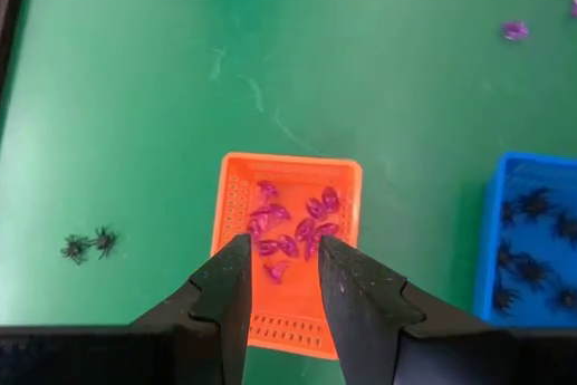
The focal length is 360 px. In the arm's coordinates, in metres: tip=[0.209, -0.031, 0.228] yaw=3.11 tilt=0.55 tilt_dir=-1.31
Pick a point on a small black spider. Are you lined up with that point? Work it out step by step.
Small black spider: pixel (536, 207)
Where the gripper would land: (309, 251)
Gap right in the image ≈ 0.190 m
Gap up in the image ≈ 0.036 m
Image right, in the arm's axes = (cos(yaw), sin(yaw)) = (cos(3.11), sin(3.11)) = (-1.000, 0.032)
Image up, in the arm's axes = (-sin(yaw), cos(yaw)) = (-0.032, -1.000)
Move = gap right · image right + gap up · image up = 0.190 · (-1.000, 0.032) + 0.036 · (-0.032, -1.000) = (-0.191, -0.030) m
New position = tip + move = (0.209, -0.031) + (-0.191, -0.030) = (0.018, -0.061) m
Length of the move = √((-0.191)² + (-0.030)²) = 0.193 m
Lined up (within 0.02 m)? 0.193 ≥ 0.02, so no
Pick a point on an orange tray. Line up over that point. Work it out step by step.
Orange tray: pixel (288, 319)
Where the gripper would land: (309, 251)
Gap right in the image ≈ -0.020 m
Gap up in the image ≈ -0.060 m
Image right, in the arm's axes = (cos(yaw), sin(yaw)) = (cos(3.11), sin(3.11)) = (-1.000, 0.032)
Image up, in the arm's axes = (-sin(yaw), cos(yaw)) = (-0.032, -1.000)
Move = gap right · image right + gap up · image up = -0.020 · (-1.000, 0.032) + (-0.060) · (-0.032, -1.000) = (0.022, 0.059) m
New position = tip + move = (0.209, -0.031) + (0.022, 0.059) = (0.231, 0.028) m
Length of the move = √(0.022² + 0.059²) = 0.063 m
Lined up already (within 0.02 m)? 0.063 ≥ 0.02, so no
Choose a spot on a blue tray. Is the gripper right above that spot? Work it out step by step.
Blue tray: pixel (541, 273)
Where the gripper would land: (309, 251)
Gap right in the image ≈ 0.189 m
Gap up in the image ≈ -0.019 m
Image right, in the arm's axes = (cos(yaw), sin(yaw)) = (cos(3.11), sin(3.11)) = (-1.000, 0.032)
Image up, in the arm's axes = (-sin(yaw), cos(yaw)) = (-0.032, -1.000)
Move = gap right · image right + gap up · image up = 0.189 · (-1.000, 0.032) + (-0.019) · (-0.032, -1.000) = (-0.188, 0.025) m
New position = tip + move = (0.209, -0.031) + (-0.188, 0.025) = (0.021, -0.006) m
Length of the move = √((-0.188)² + 0.025²) = 0.190 m
Lined up (within 0.02 m)? 0.190 ≥ 0.02, so no
